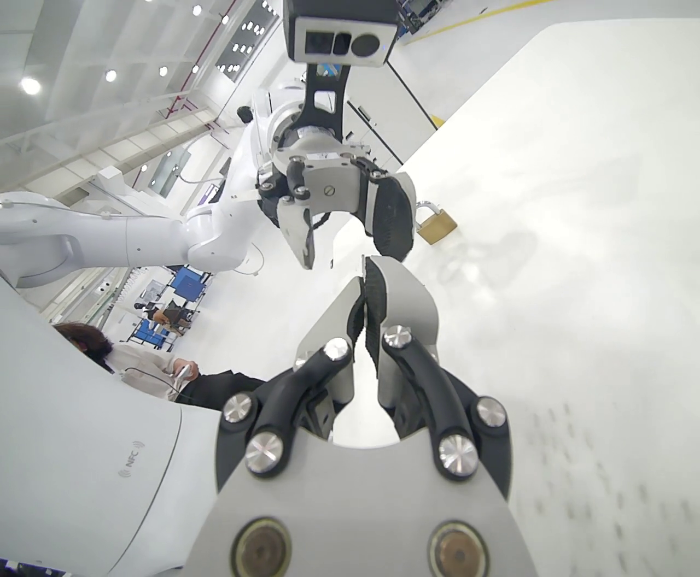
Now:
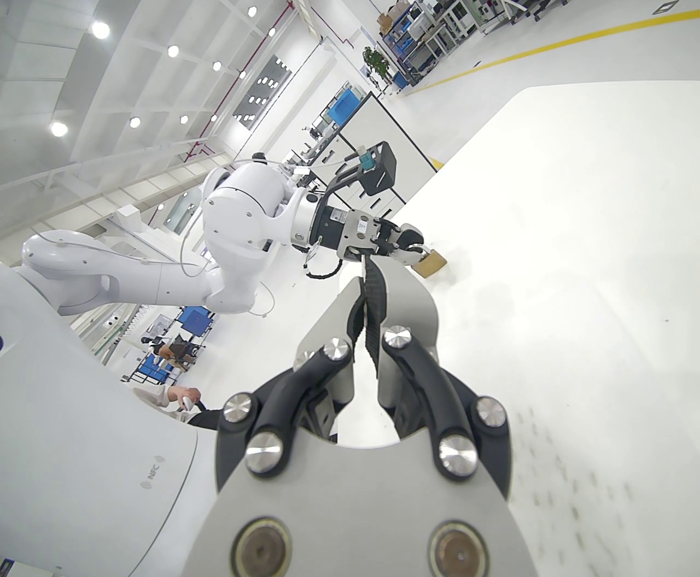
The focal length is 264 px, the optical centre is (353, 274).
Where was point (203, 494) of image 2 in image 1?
[189, 477]
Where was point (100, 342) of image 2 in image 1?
[93, 309]
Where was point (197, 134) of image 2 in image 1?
[177, 87]
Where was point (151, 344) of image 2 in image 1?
[144, 310]
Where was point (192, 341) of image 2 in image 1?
[186, 306]
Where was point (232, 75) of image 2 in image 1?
[214, 20]
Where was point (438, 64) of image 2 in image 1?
[441, 10]
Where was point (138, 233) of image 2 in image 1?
[122, 196]
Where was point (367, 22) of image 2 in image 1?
out of view
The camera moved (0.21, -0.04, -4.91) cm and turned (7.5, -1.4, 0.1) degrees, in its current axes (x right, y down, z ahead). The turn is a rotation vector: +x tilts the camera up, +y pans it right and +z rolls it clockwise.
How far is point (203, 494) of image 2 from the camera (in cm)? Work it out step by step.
In image 1: (189, 477)
Lens distortion: too large to triangulate
Depth ≈ 32.0 cm
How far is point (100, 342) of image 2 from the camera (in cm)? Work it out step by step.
In image 1: (93, 309)
Lens distortion: too large to triangulate
Depth ≈ 467.2 cm
